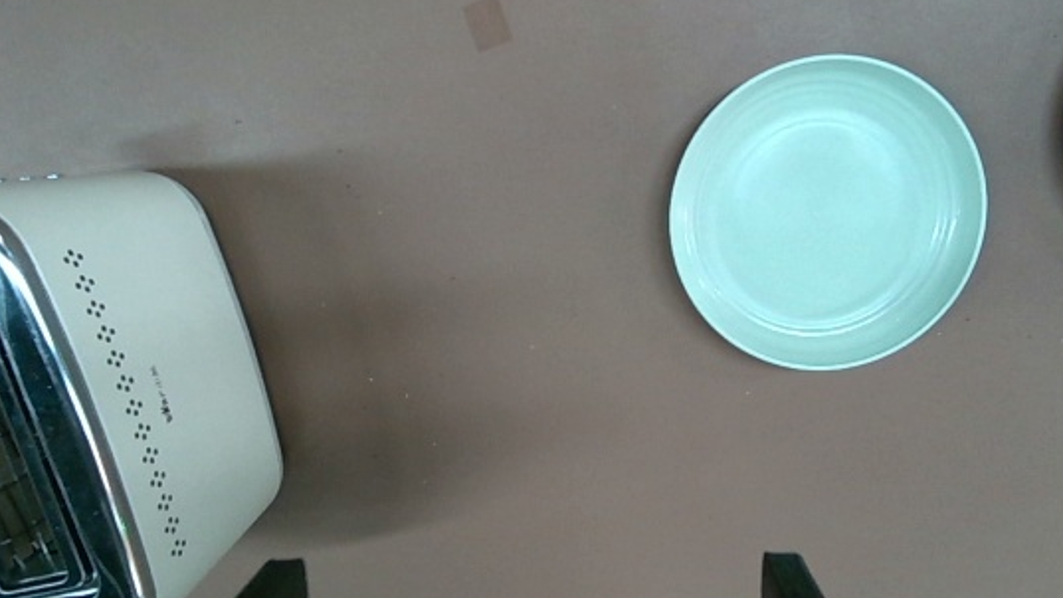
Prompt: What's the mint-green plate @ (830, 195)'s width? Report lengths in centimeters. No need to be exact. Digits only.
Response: 20

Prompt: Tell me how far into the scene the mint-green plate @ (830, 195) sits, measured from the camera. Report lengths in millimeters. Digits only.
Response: 496

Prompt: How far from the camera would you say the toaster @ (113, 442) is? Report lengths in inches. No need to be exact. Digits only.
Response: 14

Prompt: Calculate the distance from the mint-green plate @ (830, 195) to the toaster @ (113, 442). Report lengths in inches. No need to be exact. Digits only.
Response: 17

